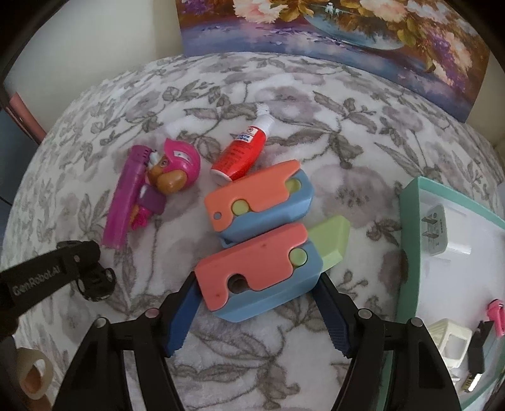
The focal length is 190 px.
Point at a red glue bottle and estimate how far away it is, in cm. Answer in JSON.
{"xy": [241, 150], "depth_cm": 13.6}
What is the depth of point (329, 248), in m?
0.111
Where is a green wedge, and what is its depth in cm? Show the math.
Pixel: (331, 242)
Opposite edges: (324, 219), (342, 260)
Apparent span = √((342 − 324)² + (260 − 219)²) = 45 px
Actual span ≈ 2.8 cm
Depth = focal length × actual span / apparent span = 190 × 2.8 / 45 = 11.8 cm
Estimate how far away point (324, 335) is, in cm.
10.6
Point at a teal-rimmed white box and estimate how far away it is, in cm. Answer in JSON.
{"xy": [410, 221], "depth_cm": 10.9}
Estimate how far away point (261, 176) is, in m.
0.122
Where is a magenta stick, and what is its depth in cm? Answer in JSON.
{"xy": [121, 199], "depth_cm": 11.5}
